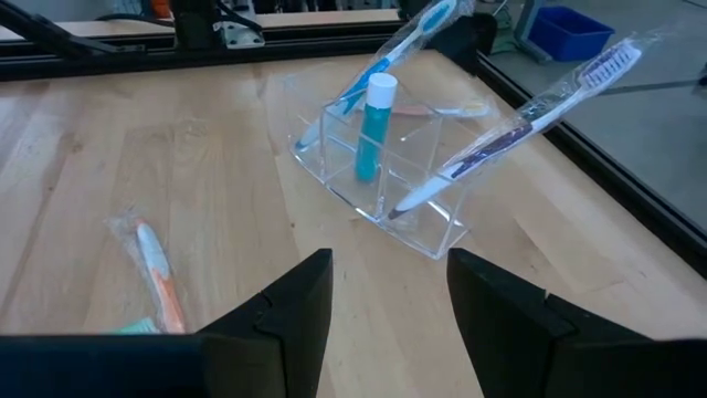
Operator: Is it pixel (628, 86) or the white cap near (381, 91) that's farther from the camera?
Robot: Pixel (628, 86) sits farther back.
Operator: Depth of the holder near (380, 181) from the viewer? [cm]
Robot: 31.3 cm, roughly.
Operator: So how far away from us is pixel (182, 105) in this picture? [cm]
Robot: It's about 40.4 cm away.
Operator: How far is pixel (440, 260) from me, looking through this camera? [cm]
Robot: Somewhere near 27.6 cm.
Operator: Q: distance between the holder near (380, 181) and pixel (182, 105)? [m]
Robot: Estimated: 0.253 m.
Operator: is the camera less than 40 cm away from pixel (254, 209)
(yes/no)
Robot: Yes
